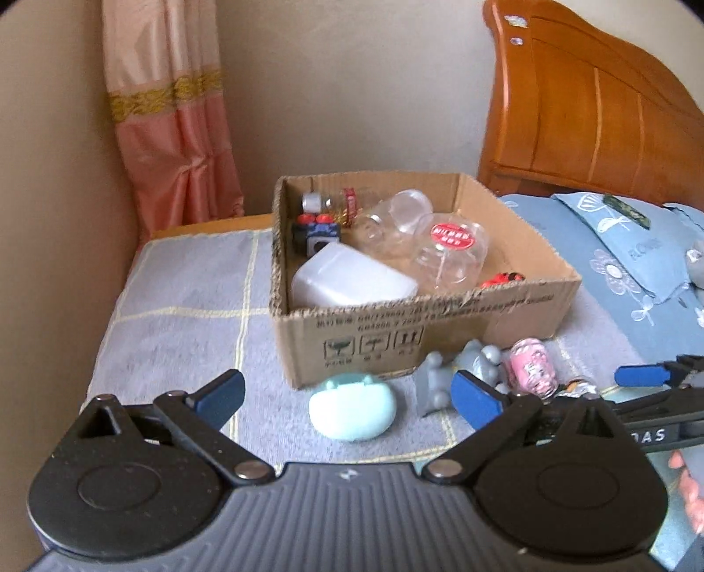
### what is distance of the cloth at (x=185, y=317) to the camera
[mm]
about 284 mm

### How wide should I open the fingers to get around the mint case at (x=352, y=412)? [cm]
about 6.0 cm

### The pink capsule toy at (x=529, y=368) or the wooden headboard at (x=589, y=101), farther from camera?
the wooden headboard

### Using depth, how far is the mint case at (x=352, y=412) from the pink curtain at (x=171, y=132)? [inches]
about 22.9 in

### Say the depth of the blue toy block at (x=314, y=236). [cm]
about 32.4 cm

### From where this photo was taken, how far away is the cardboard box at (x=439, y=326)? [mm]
about 222 mm

